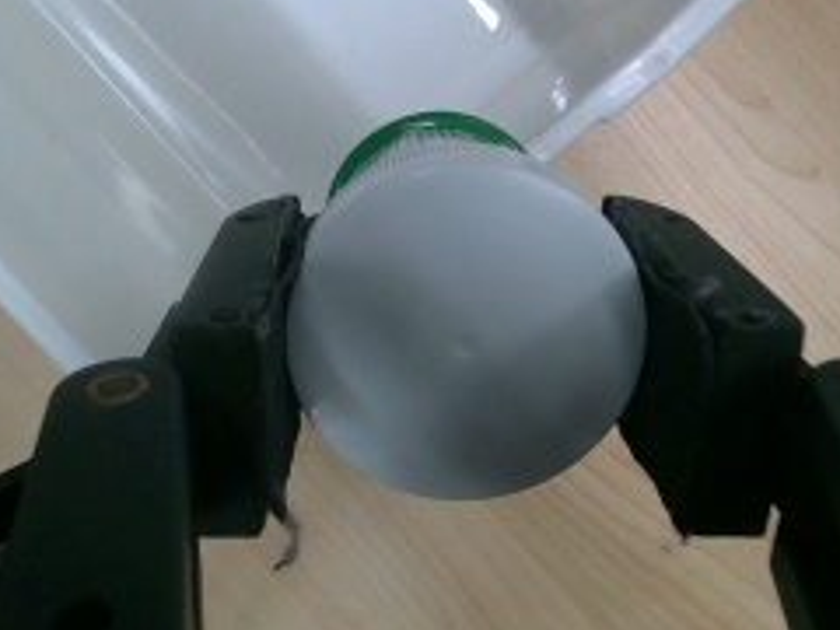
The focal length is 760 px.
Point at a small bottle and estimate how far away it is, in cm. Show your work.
Position in the image: (463, 330)
Opposite edges: (306, 248), (629, 399)
Size in the image = √((629 - 306)² + (399 - 248)²) = 357 px
Physical size ≈ 4.0 cm
Distance = focal length × physical size / size in the image = 760 × 4.0 / 357 = 8.5 cm
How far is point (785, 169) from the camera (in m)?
0.282
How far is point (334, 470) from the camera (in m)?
0.310
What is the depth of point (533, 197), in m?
0.083
